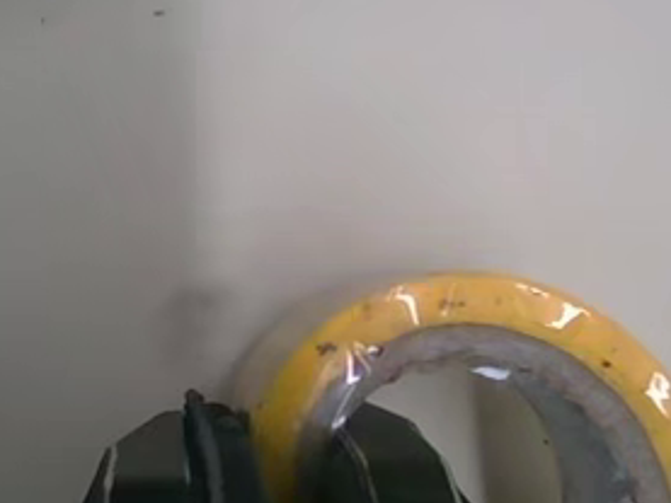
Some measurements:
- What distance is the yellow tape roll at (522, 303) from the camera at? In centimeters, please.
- 9.1 cm
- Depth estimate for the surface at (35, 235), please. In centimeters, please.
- 9.9 cm
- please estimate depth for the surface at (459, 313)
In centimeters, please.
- 9.0 cm
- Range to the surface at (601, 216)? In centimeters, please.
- 11.4 cm
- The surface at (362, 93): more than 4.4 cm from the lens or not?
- yes
